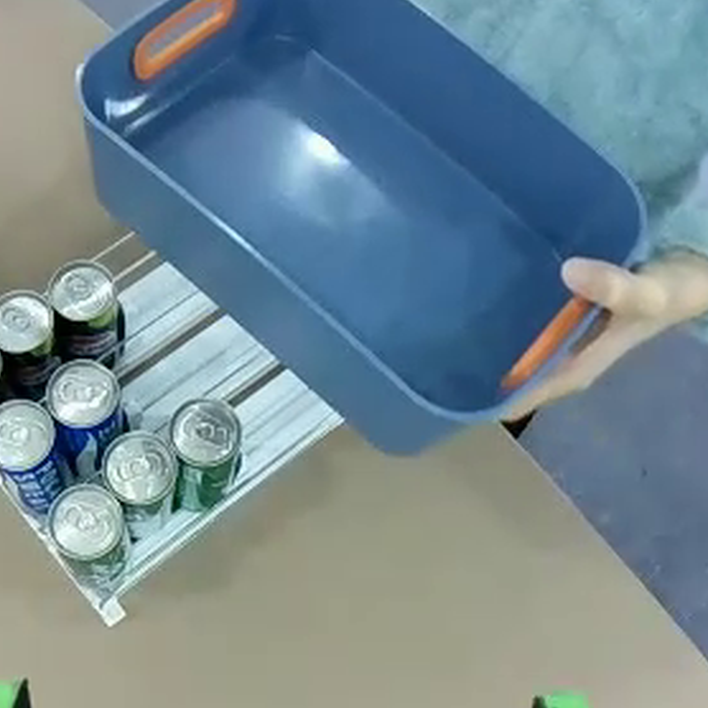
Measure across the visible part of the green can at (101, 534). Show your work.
Physical span ≈ 4.8 cm
Endpoints: (57, 549), (125, 527)
Span in the image = sqrt((125 - 57)^2 + (549 - 527)^2) = 71 px
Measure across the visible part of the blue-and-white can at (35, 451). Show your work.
Physical span ≈ 4.3 cm
Endpoints: (3, 473), (54, 440)
Span in the image = sqrt((54 - 3)^2 + (473 - 440)^2) = 61 px
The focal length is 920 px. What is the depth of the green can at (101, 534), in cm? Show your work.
Depth = focal length * physical span / span in the image = 920 * 4.8 / 71 = 62.2 cm
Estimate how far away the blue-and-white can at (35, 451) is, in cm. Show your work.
Depth = focal length * physical span / span in the image = 920 * 4.3 / 61 = 64.9 cm
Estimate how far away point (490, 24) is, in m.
0.639
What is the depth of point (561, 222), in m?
0.577
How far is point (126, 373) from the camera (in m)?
0.789
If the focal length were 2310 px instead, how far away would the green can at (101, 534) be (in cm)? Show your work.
Depth = focal length * physical span / span in the image = 2310 * 4.8 / 71 = 156.2 cm
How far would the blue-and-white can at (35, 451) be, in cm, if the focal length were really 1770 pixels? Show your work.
Depth = focal length * physical span / span in the image = 1770 * 4.3 / 61 = 124.8 cm
